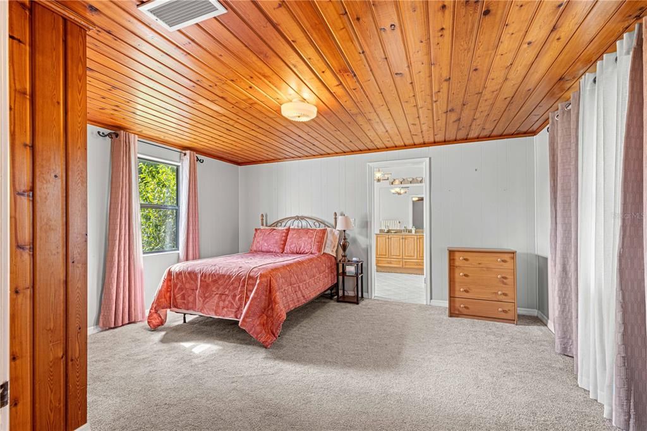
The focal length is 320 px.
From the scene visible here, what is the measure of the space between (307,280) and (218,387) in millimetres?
1729

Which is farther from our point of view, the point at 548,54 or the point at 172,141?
the point at 172,141

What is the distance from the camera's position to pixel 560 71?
2301mm

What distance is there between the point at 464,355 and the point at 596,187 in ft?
5.59

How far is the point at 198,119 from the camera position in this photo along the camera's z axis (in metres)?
3.35

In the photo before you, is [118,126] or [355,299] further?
[355,299]

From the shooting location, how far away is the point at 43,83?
58.6 inches

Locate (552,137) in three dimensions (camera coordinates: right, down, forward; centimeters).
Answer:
(227, -77, 312)

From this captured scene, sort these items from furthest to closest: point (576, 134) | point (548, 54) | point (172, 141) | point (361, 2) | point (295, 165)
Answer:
point (295, 165) → point (172, 141) → point (576, 134) → point (548, 54) → point (361, 2)

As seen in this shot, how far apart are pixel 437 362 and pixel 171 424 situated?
2043 mm

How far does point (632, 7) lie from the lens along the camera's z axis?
1594 millimetres

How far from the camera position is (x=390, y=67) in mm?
2225

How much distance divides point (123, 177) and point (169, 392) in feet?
8.30

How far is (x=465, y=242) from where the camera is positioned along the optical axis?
4.42 meters

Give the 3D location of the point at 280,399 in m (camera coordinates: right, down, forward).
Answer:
(-0.29, 1.25, 2.14)

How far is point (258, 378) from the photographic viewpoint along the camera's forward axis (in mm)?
2436

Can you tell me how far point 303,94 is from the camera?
106 inches

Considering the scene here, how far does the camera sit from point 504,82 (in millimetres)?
2490

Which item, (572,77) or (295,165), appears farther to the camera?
(295,165)

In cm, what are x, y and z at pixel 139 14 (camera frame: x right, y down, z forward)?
(-95, -104, 163)

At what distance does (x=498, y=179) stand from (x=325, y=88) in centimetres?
294

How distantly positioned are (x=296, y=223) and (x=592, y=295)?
13.3 ft

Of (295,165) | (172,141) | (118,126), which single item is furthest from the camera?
(295,165)
